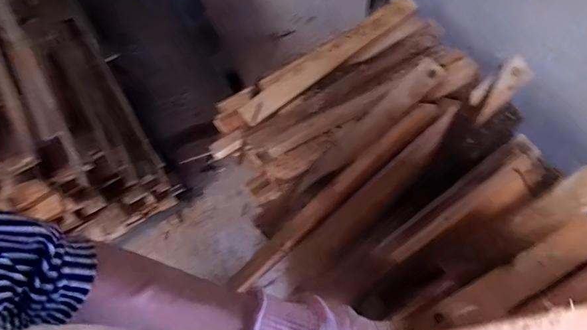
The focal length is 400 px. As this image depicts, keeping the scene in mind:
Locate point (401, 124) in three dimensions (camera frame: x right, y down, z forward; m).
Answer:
(0.213, -0.080, 0.766)

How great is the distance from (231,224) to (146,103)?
463 millimetres

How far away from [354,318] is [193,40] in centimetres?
130.9

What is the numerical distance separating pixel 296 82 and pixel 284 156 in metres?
0.196

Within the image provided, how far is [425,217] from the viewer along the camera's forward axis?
2.222ft

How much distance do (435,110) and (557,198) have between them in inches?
10.39

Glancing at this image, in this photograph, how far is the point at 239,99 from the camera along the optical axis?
0.945 m

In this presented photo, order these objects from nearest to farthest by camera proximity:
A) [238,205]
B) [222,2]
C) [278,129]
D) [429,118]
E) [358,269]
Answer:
[358,269] < [429,118] < [278,129] < [238,205] < [222,2]

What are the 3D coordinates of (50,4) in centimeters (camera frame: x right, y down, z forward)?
(-61.5, -41.4, 107.6)

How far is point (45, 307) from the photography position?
13.32 inches

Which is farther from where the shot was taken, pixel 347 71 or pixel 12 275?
pixel 347 71

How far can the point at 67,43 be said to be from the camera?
105.1cm

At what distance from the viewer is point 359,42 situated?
0.933m

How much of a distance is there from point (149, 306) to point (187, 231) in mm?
944

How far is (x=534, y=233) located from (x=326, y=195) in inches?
13.58

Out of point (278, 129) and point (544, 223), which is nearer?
point (544, 223)

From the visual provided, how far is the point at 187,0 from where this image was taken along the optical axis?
1.417 meters

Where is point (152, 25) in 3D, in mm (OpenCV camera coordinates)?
(-479, -484, 1414)

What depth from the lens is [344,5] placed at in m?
1.550

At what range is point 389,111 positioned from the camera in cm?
80.0

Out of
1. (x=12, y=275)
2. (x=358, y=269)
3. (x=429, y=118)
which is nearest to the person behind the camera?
(x=12, y=275)

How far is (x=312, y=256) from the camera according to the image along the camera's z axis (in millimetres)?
727

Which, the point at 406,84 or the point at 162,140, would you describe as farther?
the point at 162,140
